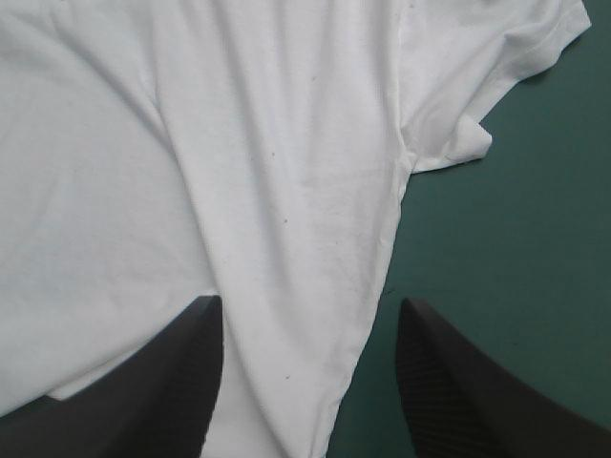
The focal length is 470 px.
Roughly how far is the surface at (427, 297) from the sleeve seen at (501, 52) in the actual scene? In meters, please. 0.199 m
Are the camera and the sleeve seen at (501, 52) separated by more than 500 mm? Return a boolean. False
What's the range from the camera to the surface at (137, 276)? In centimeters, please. 35.5 cm
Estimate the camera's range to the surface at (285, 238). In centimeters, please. 34.7 cm
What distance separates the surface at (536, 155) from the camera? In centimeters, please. 34.9 cm
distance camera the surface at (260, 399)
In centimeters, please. 32.9 cm
